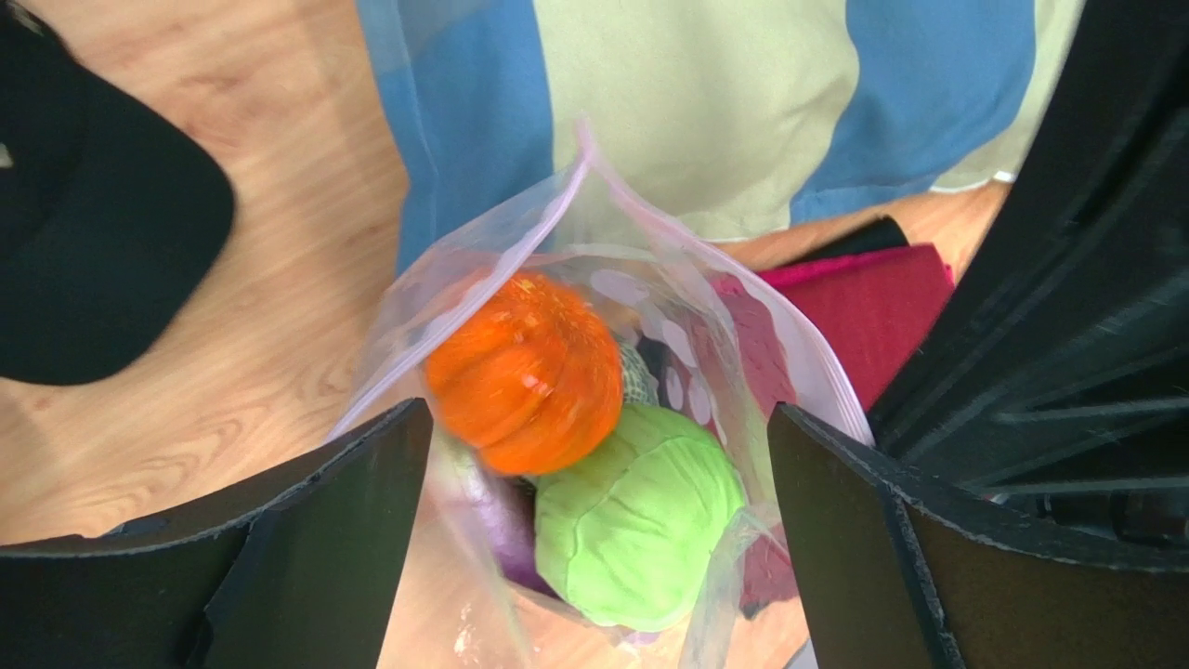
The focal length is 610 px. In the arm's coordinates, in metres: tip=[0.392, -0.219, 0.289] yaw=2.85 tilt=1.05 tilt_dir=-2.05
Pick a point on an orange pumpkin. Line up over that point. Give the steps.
Orange pumpkin: pixel (522, 373)
Going straight down, the gripper lands at: (545, 419)
Gap right in the image ≈ -0.010 m
Gap up in the image ≈ 0.015 m
Image right, in the arm's axes = (cos(yaw), sin(yaw)) = (cos(2.85), sin(2.85)) = (-0.958, 0.287)
Image up, in the arm's axes = (-sin(yaw), cos(yaw)) = (-0.287, -0.958)
Move = gap right × image right + gap up × image up = -0.010 × (-0.958, 0.287) + 0.015 × (-0.287, -0.958) = (0.005, -0.017) m
Goal = tip + move = (0.392, -0.219) + (0.005, -0.017) = (0.397, -0.236) m
Distance to move = √(0.005² + (-0.017)²) = 0.018 m
Lined up already (within 0.02 m)? 0.018 < 0.02, so yes
